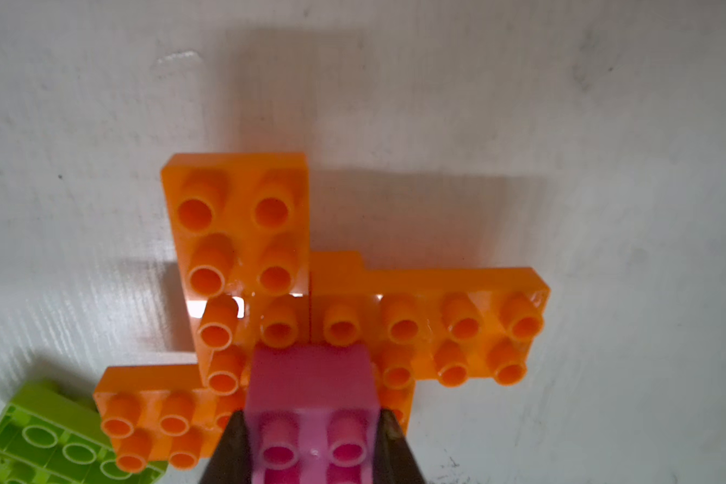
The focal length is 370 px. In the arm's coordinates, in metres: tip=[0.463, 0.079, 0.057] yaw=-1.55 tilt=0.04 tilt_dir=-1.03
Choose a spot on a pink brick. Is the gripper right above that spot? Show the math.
Pink brick: at (312, 377)
Going straight down, the gripper lands at: (313, 436)
Error right in the picture ≈ -0.001 m
Error up in the picture ≈ 0.015 m
Picture right, in the arm's axes = (cos(yaw), sin(yaw)) = (cos(-1.55), sin(-1.55)) = (0.021, -1.000)
Picture up, in the arm's axes = (-sin(yaw), cos(yaw)) = (1.000, 0.021)
Move = error right × picture right + error up × picture up = -0.001 × (0.021, -1.000) + 0.015 × (1.000, 0.021) = (0.015, 0.001) m
New position = tip + move = (0.463, 0.079) + (0.015, 0.001) = (0.478, 0.080) m
Distance to move = √(0.015² + 0.001²) = 0.015 m
Lined up (within 0.02 m)? 0.015 < 0.02, so yes
